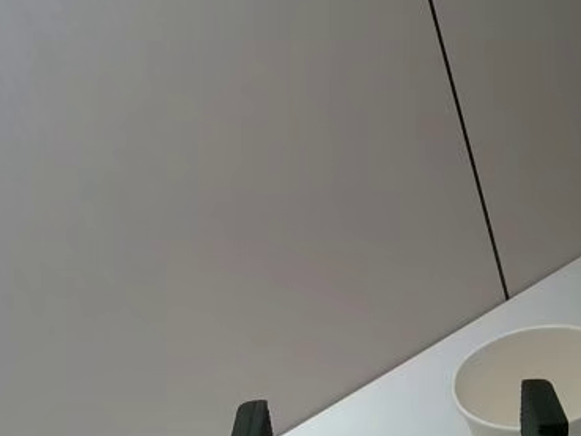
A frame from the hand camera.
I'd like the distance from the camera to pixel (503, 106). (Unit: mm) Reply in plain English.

Around 572 mm.

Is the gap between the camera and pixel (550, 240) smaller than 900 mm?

Yes.

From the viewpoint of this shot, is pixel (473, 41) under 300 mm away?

No.

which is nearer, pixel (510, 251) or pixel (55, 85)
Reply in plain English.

Pixel (55, 85) is nearer the lens.

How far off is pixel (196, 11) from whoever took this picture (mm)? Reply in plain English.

I'd estimate 457 mm.

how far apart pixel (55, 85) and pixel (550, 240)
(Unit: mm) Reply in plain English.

Around 476 mm.

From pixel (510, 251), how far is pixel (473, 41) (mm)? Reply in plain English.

Somewhere around 208 mm.

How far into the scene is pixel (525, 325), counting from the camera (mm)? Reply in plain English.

551 mm, roughly.

